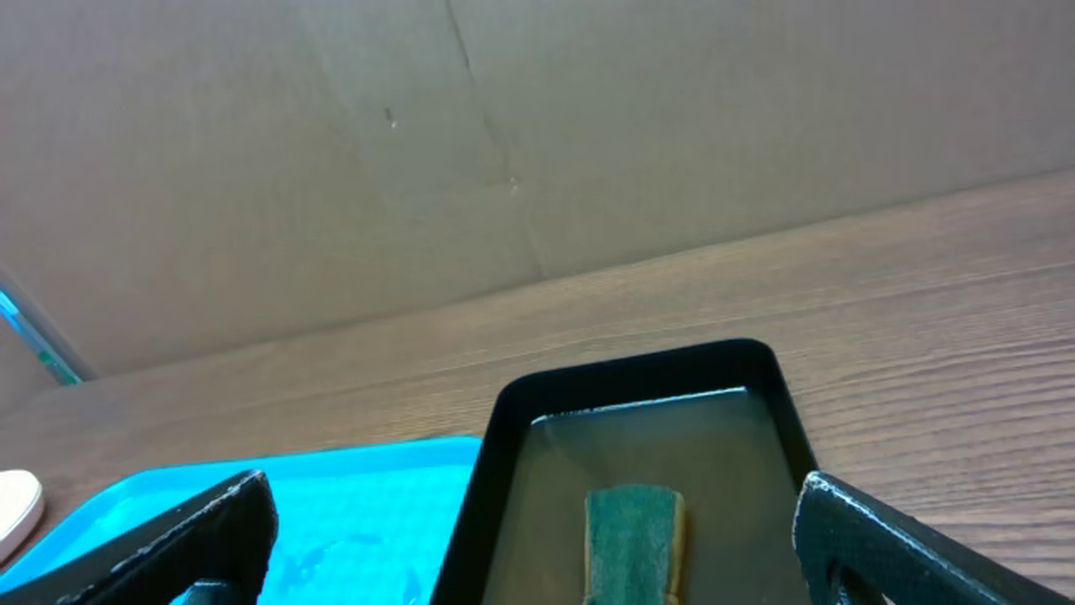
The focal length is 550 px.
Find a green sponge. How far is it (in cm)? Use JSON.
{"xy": [635, 513], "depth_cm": 27.3}
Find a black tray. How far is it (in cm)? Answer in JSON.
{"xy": [733, 363], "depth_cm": 36.3}
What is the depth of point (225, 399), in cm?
63.8
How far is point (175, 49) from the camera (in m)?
0.58
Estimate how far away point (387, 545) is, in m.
0.35
